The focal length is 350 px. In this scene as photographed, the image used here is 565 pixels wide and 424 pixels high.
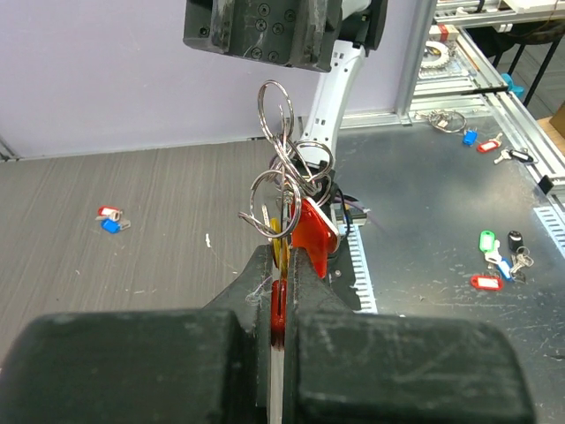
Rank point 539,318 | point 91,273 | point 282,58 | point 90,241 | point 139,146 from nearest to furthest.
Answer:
point 282,58, point 539,318, point 91,273, point 90,241, point 139,146

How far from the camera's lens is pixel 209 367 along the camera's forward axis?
0.114ft

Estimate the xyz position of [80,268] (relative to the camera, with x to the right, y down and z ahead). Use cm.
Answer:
(-37.8, 10.3, 64.2)

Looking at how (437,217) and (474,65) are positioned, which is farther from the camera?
(474,65)

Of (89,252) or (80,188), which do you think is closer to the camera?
(89,252)

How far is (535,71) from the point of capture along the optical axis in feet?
6.56

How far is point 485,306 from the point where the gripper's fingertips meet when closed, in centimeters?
52.9

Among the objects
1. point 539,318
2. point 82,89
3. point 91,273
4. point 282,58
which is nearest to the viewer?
point 282,58

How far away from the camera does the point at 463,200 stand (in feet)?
2.21

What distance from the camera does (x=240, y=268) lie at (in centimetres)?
62.1

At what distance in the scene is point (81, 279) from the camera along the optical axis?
0.63m

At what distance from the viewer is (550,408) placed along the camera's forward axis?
45.7 cm

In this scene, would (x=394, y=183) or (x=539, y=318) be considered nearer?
(x=539, y=318)

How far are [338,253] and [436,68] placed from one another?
0.68m

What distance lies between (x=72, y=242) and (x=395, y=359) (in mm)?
778

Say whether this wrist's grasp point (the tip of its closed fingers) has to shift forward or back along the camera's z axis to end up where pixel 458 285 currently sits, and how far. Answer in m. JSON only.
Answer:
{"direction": "forward", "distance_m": 0.421}

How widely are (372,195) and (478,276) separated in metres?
0.24

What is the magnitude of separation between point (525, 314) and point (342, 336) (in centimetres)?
63.9

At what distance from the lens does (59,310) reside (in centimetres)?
59.4

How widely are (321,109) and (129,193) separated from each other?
0.47 metres

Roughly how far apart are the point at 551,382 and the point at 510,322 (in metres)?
0.09

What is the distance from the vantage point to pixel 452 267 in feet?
1.94

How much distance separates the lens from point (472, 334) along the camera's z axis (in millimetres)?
34

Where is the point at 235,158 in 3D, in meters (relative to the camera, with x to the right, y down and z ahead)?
(-0.109, -0.127, 0.796)

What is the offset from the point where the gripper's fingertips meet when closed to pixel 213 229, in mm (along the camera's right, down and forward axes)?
(-134, 13, 528)

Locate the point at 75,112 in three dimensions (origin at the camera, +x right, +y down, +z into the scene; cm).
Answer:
(-48.8, -23.8, 80.6)

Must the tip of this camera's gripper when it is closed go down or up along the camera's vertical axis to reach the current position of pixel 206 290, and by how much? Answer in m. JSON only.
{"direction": "down", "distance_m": 0.116}
